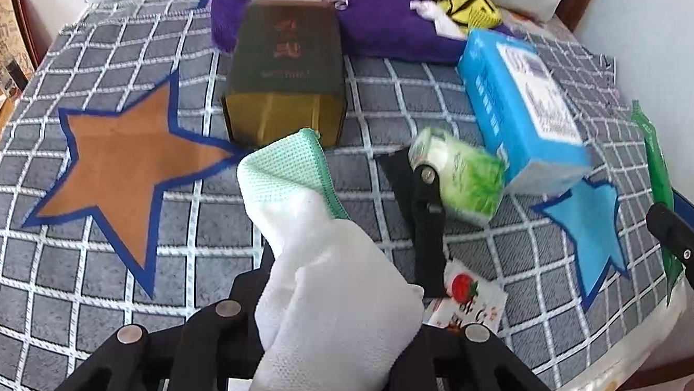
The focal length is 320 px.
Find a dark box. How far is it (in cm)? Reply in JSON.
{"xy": [286, 80], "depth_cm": 19.5}
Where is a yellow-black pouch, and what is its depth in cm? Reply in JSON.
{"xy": [463, 4], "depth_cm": 35.4}
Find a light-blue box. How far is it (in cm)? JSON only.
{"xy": [520, 106], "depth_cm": 21.0}
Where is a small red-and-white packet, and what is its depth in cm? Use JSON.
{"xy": [468, 298], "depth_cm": 18.0}
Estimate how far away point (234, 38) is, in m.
0.281
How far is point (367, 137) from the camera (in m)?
0.252
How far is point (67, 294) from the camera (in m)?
0.165
